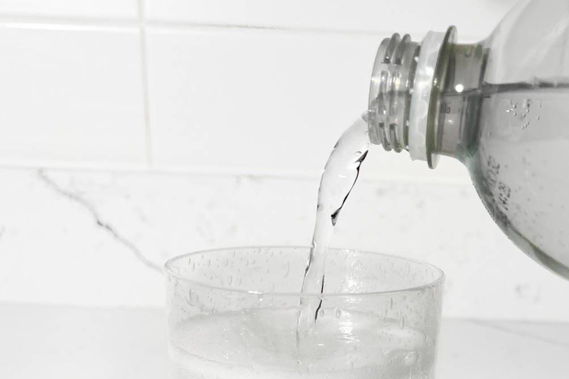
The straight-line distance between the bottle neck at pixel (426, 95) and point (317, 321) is 3 inches.
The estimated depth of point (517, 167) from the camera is 13 inches.
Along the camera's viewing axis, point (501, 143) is 13 inches out.
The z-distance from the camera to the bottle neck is 13 inches.
